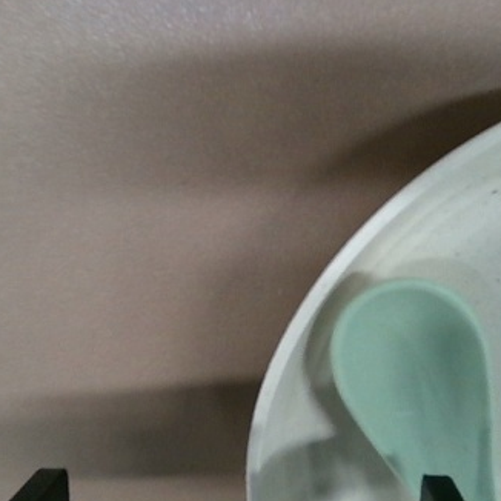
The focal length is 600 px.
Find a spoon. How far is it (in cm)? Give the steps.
Position in the image: (406, 349)
Opposite edges: (353, 417), (488, 407)
Size in pixels = √((488 - 353)² + (417 - 407)²) = 135 px
Real size ≈ 3.6 cm
Distance = focal length · real size / size in pixels = 600 · 3.6 / 135 = 16.0 cm
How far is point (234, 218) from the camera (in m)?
0.14
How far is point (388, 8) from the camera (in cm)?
12.7
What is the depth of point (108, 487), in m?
0.17
